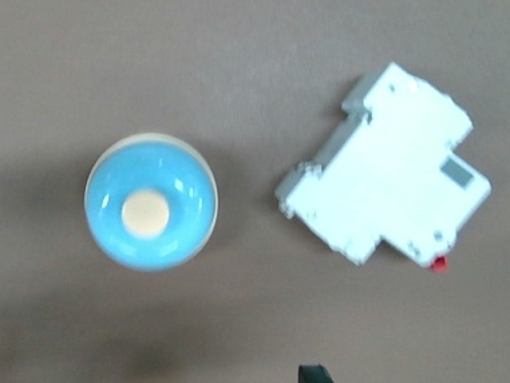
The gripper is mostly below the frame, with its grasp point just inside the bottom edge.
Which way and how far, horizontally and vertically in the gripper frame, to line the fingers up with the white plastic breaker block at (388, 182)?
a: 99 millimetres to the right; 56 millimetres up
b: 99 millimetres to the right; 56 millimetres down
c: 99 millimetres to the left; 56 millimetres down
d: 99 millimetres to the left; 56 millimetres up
a
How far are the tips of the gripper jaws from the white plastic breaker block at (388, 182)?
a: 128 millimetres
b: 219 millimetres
a
